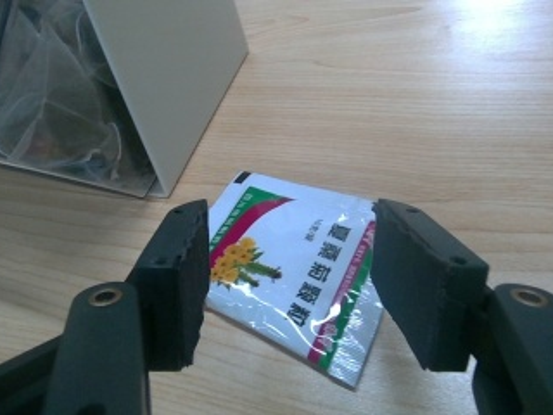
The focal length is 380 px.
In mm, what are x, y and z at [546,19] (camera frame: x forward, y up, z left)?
(201, 98, -141)

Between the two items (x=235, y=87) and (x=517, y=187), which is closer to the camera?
(x=517, y=187)

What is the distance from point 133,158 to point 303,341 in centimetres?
11.3

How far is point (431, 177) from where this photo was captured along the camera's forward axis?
6.40 inches

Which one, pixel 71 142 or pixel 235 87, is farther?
pixel 235 87

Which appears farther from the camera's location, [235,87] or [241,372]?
[235,87]

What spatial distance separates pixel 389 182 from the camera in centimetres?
16.6

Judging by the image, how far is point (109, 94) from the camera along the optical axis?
15.8cm

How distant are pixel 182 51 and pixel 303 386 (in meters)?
0.161

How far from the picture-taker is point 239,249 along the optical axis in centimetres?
15.0

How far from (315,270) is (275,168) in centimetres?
6.4

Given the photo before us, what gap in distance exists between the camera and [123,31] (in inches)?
5.85

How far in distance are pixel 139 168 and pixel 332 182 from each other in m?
0.093

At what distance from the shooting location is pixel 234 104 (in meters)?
0.222

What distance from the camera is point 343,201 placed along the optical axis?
16.0 centimetres

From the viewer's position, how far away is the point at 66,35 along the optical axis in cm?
13.8

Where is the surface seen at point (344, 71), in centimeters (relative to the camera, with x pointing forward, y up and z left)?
(21.6, 7.8, -3.9)
